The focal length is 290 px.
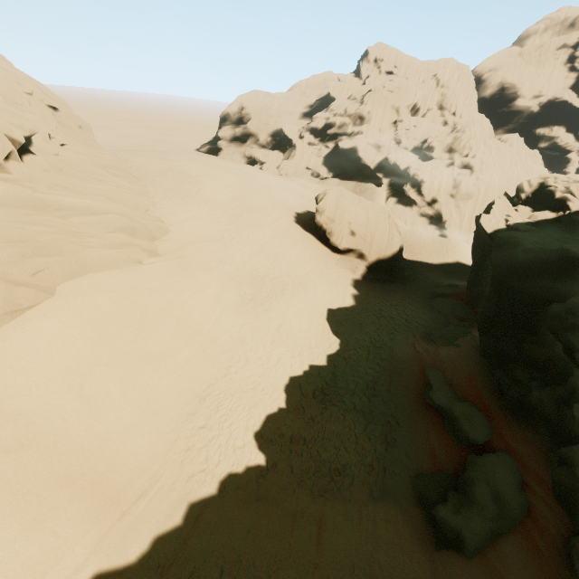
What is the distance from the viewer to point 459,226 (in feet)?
120

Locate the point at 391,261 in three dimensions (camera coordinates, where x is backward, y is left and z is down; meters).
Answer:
(-26.19, -9.21, -2.50)

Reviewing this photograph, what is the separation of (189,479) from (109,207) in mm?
13434

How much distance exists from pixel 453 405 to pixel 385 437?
10.8ft

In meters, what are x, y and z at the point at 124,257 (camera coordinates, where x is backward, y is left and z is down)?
(-13.48, 7.69, -1.50)

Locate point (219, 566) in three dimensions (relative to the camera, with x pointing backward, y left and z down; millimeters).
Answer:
(-7316, 1772, 7008)

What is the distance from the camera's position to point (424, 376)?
14.8 meters

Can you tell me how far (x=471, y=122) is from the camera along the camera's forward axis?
150ft

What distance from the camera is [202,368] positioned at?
511 inches

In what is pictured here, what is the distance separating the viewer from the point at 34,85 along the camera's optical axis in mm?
18516

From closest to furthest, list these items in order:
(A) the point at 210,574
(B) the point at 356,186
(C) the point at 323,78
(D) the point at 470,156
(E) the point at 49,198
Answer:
(A) the point at 210,574
(E) the point at 49,198
(D) the point at 470,156
(B) the point at 356,186
(C) the point at 323,78

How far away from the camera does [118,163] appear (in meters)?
23.8

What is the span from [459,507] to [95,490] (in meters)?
10.9

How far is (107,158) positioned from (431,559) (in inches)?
1164

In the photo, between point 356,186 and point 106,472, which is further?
point 356,186

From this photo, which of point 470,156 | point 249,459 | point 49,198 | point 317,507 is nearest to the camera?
point 317,507

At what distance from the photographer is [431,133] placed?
50.3 m

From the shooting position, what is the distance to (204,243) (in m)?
20.1

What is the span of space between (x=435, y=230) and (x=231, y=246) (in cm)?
2919

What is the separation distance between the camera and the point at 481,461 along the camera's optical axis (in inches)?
404

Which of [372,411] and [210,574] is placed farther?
[372,411]

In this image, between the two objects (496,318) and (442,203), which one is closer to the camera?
(496,318)

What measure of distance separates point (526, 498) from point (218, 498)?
9.64m
